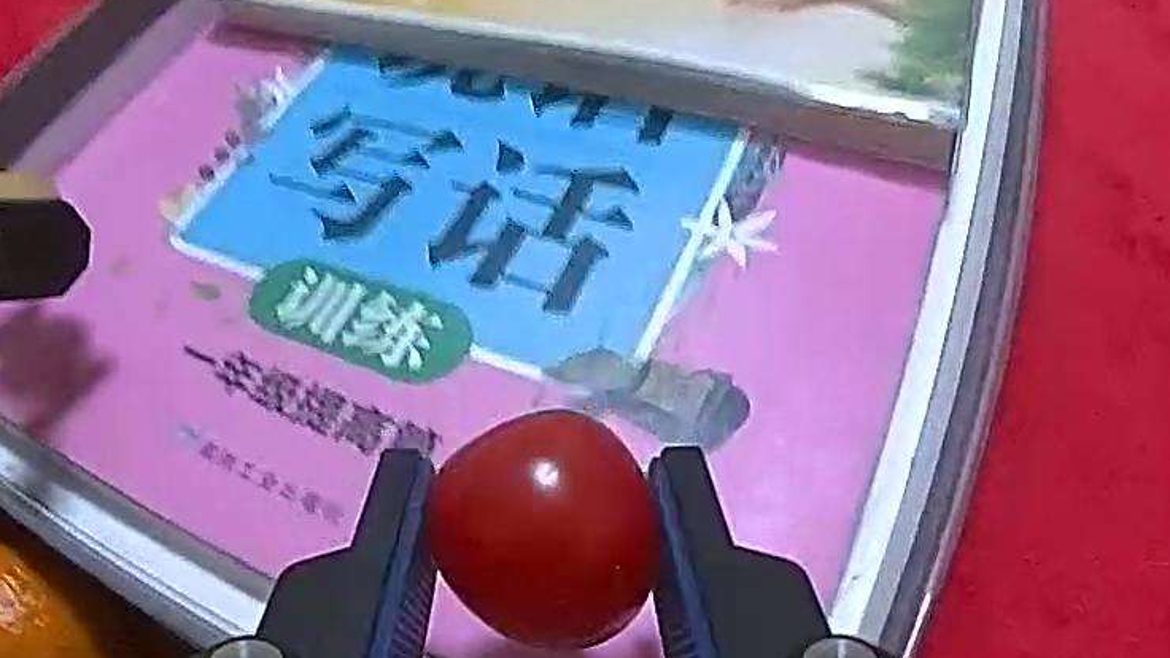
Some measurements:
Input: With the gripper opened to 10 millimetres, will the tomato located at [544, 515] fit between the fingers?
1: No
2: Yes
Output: 1
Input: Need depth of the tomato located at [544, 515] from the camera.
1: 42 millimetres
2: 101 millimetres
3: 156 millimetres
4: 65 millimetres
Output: 2
